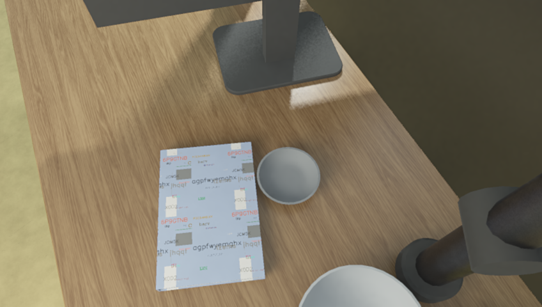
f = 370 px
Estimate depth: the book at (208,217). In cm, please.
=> 52.0
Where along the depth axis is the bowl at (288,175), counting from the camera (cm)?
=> 56.7
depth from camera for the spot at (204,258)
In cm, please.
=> 49.3
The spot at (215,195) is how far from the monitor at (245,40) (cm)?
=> 32.0
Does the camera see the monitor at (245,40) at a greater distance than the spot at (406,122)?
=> No
